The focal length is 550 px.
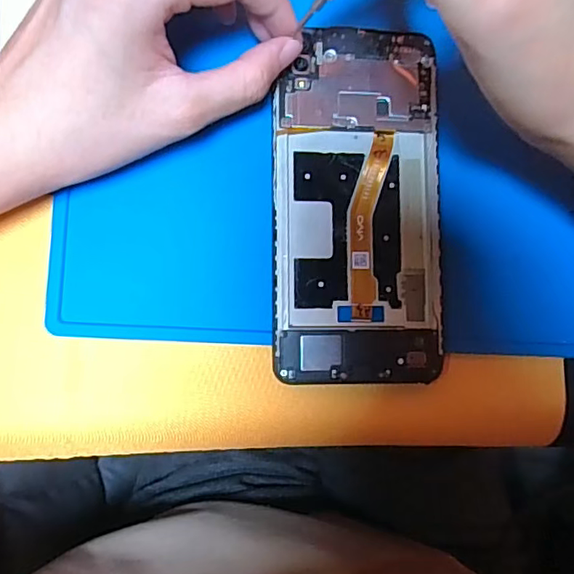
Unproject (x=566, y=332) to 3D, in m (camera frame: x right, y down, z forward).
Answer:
(0.125, 0.020, 0.243)

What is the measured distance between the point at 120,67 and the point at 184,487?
35.5 centimetres

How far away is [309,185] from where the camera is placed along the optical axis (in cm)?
23.1

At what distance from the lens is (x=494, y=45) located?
0.500 feet

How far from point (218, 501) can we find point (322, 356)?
0.243 meters

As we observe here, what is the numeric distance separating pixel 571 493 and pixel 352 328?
0.422m

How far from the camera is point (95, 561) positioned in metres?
0.364

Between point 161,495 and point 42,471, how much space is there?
0.330 feet

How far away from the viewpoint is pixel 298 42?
0.712 ft

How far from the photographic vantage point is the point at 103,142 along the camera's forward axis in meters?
0.192

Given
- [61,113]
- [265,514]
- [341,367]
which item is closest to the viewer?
[61,113]

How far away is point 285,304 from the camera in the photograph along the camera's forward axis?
224 mm

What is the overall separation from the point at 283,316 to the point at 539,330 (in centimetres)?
11.5

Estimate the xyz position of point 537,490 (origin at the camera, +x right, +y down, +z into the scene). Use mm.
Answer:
(244, 199, 532)

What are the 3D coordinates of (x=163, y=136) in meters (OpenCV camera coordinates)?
(-0.045, -0.055, 0.198)

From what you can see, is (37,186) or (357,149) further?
(357,149)

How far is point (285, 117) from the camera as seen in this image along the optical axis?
23.0 cm

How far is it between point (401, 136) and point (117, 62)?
0.120 metres

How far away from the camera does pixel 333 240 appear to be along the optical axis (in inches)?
9.08

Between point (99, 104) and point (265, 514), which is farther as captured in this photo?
point (265, 514)

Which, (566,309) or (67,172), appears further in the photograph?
(566,309)

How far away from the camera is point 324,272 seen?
22.9 cm

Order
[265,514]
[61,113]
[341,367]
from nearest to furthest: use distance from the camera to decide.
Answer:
[61,113], [341,367], [265,514]
